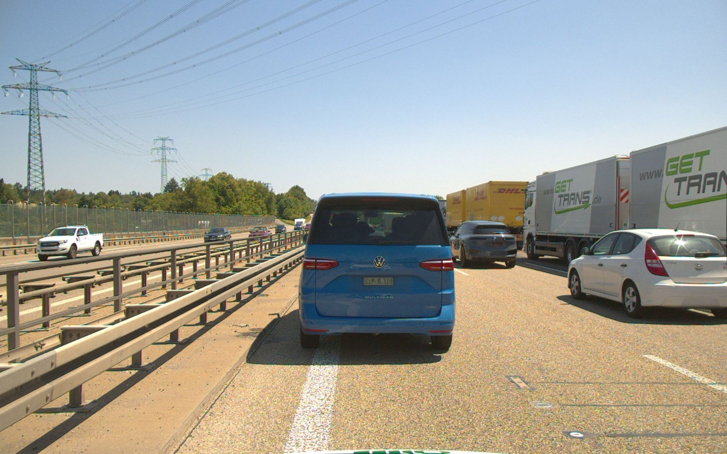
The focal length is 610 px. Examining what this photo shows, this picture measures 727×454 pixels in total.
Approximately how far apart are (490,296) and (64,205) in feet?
152

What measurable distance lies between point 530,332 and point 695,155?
8592 millimetres

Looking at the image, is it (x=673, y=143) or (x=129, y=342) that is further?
(x=673, y=143)

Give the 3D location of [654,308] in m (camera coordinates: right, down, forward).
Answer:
(4.68, 1.34, 10.06)

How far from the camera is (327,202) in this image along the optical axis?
276 inches

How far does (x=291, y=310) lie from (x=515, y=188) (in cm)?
2884

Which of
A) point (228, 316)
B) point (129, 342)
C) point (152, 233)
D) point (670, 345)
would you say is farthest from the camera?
point (152, 233)

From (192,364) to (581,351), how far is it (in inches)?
182

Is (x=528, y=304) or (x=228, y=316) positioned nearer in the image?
(x=228, y=316)

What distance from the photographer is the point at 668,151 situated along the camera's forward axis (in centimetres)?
1590

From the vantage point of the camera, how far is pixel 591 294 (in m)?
12.5

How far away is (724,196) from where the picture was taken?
13.6 meters

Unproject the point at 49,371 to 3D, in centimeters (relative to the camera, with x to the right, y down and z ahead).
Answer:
(-185, 82, 354)

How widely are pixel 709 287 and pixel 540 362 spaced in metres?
4.55

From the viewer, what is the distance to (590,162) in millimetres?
21231

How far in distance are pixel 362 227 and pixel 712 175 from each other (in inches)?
409

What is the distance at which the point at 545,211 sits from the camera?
2619 centimetres

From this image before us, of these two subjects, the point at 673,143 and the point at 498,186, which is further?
the point at 498,186

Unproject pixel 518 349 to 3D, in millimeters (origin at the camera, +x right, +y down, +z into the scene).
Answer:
(1855, 1496, 7631)

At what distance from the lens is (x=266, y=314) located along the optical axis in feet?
32.2

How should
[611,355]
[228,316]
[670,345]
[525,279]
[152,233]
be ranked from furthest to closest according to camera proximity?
[152,233], [525,279], [228,316], [670,345], [611,355]

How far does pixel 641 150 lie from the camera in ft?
57.1

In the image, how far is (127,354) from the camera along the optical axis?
15.4 ft
